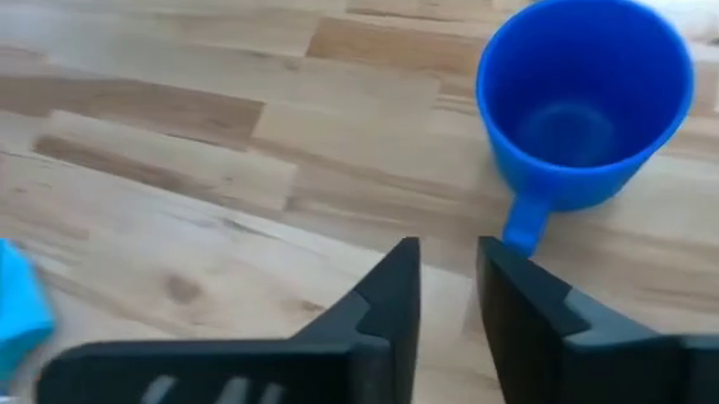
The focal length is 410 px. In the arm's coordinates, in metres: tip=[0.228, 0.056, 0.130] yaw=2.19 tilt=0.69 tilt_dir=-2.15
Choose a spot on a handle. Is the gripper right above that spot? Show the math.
Handle: pixel (523, 223)
Going straight down, the gripper lands at: (503, 282)
Gap right in the image ≈ 0.015 m
Gap up in the image ≈ 0.021 m
Image right, in the arm's axes = (cos(yaw), sin(yaw)) = (cos(2.19), sin(2.19)) = (-0.580, 0.814)
Image up, in the arm's axes = (-sin(yaw), cos(yaw)) = (-0.814, -0.580)
Move = gap right × image right + gap up × image up = 0.015 × (-0.580, 0.814) + 0.021 × (-0.814, -0.580) = (-0.026, 0.000) m
Target = tip + move = (0.228, 0.056) + (-0.026, 0.000) = (0.202, 0.056) m
Distance to move = √((-0.026)² + 0.000²) = 0.026 m
Lined up (within 0.02 m)? 0.026 ≥ 0.02, so no
